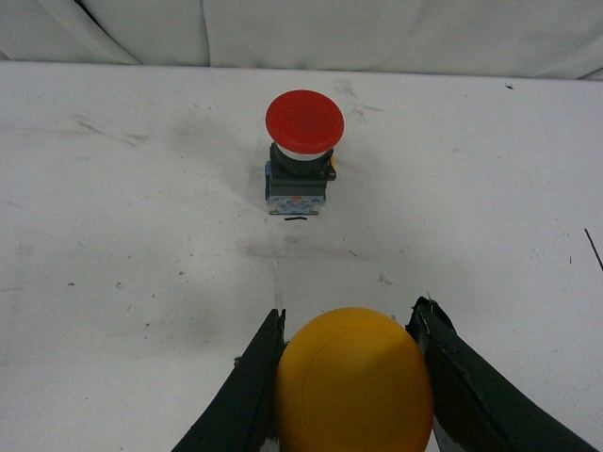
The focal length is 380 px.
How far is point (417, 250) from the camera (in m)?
0.24
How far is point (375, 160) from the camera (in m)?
0.27
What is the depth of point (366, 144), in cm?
27.4
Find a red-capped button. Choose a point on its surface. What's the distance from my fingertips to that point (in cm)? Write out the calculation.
Where the fingertips would meet: pixel (331, 314), depth ≈ 10.0 cm
Red-capped button: pixel (304, 121), depth ≈ 18.2 cm
Ahead = object depth − fingertip depth = 18.2 − 10.0 = 8.2 cm
Right of the fingertips ≈ -0.7 cm
Down from the fingertips ≈ -7.5 cm
Straight-line distance = √(ahead² + right² + down²) = √(8.2² + (-0.7)² + (-7.5)²) = 11.1 cm
